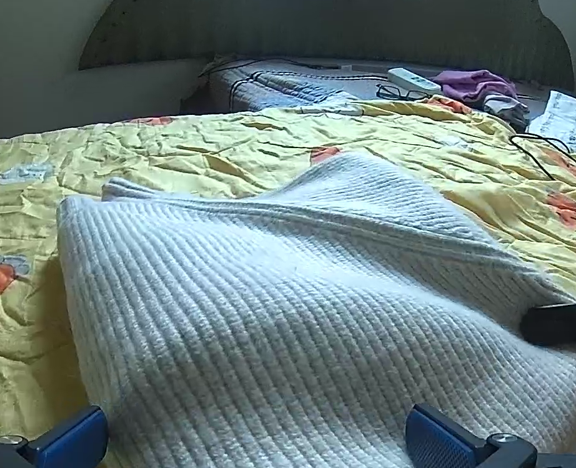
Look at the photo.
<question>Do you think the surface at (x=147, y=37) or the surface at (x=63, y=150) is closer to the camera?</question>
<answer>surface at (x=63, y=150)</answer>
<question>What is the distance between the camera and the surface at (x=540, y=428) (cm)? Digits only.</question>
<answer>13.8</answer>
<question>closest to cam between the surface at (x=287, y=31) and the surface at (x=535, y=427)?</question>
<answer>surface at (x=535, y=427)</answer>
